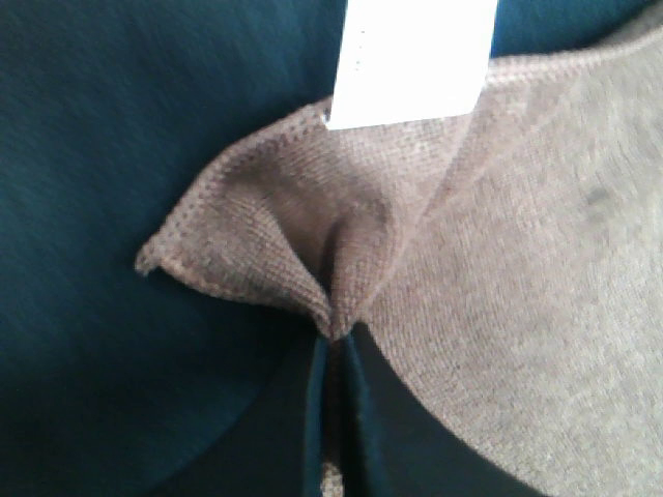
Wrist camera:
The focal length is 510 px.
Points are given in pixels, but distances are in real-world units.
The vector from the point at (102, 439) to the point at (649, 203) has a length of 0.157 metres.
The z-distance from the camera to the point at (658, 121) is 0.155 metres.
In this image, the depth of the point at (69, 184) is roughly 0.103 metres.
